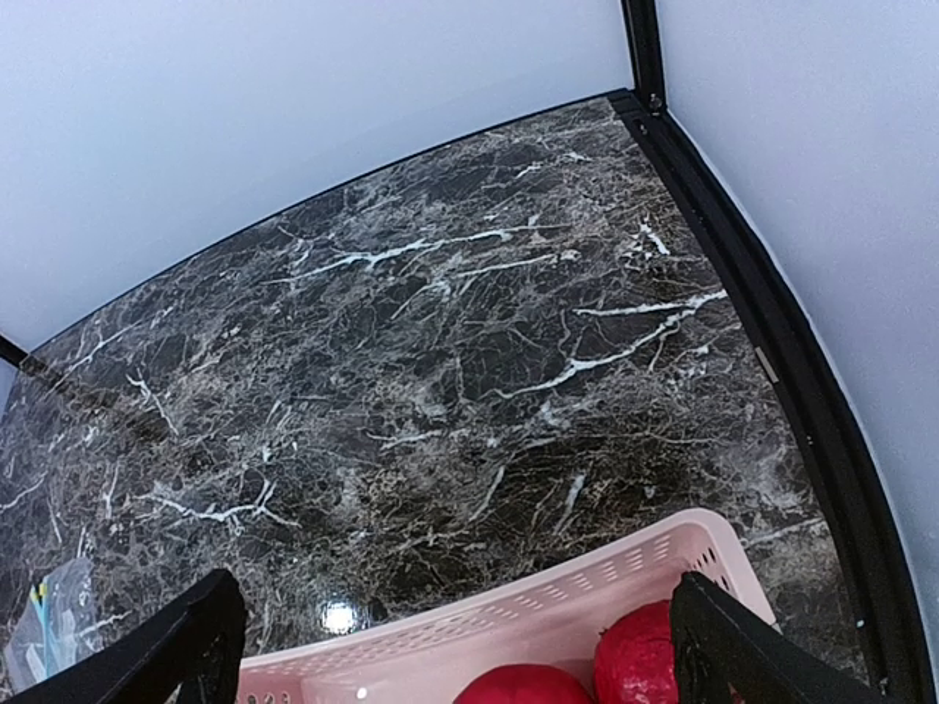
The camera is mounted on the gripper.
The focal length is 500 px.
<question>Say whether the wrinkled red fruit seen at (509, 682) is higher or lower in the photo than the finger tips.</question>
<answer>In the photo, the wrinkled red fruit seen at (509, 682) appears lower than the finger tips.</answer>
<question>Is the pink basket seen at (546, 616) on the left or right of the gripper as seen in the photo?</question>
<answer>It's right for the pink basket seen at (546, 616).</answer>
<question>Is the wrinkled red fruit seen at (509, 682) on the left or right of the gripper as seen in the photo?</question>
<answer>It's right for the wrinkled red fruit seen at (509, 682).</answer>
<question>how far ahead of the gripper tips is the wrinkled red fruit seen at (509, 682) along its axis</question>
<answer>2.1 in from the fingertips.</answer>
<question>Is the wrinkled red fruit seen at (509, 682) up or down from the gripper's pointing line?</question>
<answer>To aim directly at the wrinkled red fruit seen at (509, 682), the end effector must shift, in its own frame, down.</answer>
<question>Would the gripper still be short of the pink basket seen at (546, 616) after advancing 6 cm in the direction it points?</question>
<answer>yes</answer>
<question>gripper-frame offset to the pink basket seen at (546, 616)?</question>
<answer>The hand-frame displacement from the fingertips to the pink basket seen at (546, 616) is 2.0 in to the right, 6.5 in down and 4.3 in forward.</answer>
